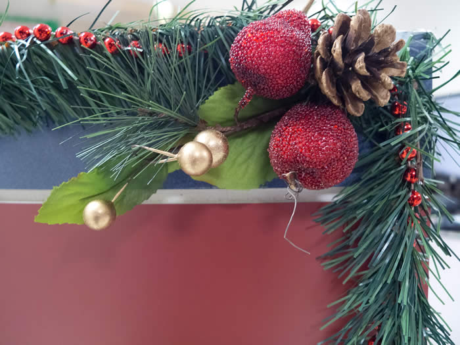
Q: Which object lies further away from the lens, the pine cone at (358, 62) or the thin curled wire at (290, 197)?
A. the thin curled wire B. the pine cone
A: A
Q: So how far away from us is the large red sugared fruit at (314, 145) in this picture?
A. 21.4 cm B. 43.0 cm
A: A
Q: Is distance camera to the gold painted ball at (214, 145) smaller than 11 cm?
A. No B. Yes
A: A
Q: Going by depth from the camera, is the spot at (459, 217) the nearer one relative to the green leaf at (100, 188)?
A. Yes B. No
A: B
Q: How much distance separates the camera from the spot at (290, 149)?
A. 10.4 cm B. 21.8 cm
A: B
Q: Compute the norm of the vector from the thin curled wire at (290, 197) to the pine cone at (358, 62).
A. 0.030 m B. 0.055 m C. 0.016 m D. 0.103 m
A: D
